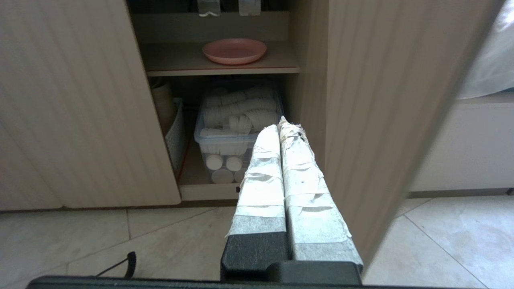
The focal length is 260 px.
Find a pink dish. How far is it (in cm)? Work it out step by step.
Pixel: (233, 51)
Edges: (203, 51), (265, 51)
Apparent size = 265 - 203 = 62 px
Physical size: about 19.5 cm
Depth = focal length * physical size / apparent size = 260 * 19.5 / 62 = 81.8 cm
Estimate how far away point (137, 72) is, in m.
0.612
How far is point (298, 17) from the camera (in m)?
0.706
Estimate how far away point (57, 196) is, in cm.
87.3
